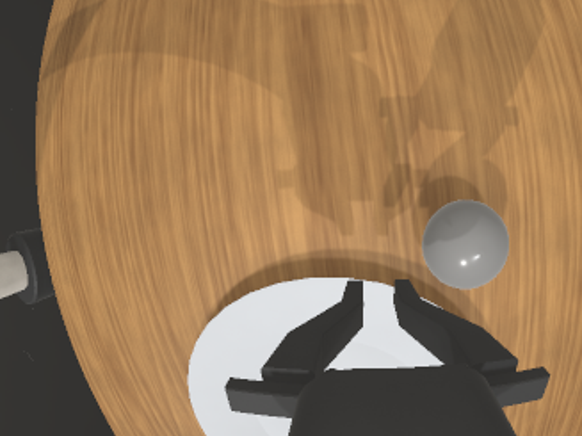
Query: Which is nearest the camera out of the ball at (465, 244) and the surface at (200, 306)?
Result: ball at (465, 244)
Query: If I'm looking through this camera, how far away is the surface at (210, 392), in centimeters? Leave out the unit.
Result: 24.3
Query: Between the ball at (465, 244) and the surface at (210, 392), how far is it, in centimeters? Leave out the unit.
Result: 23.9
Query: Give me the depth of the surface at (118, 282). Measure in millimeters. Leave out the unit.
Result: 270
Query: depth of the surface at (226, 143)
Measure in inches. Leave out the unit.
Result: 9.0
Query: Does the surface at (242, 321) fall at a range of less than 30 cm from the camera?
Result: yes
